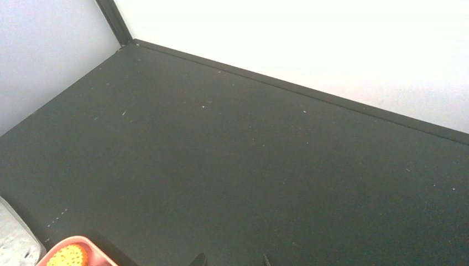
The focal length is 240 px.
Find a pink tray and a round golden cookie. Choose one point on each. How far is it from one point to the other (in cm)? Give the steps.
Pink tray: at (100, 256), depth ≈ 28.4 cm
Round golden cookie: at (71, 256), depth ≈ 28.3 cm
Gap in the image plane ≈ 3.5 cm
Depth gap = 28.4 - 28.3 = 0.1 cm
Total distance = √(gap in the image plane² + depth gap²) = √(3.5² + 0.1²) = 3.5 cm
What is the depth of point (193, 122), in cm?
41.0
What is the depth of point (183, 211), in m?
0.312
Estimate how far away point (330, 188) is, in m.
0.304
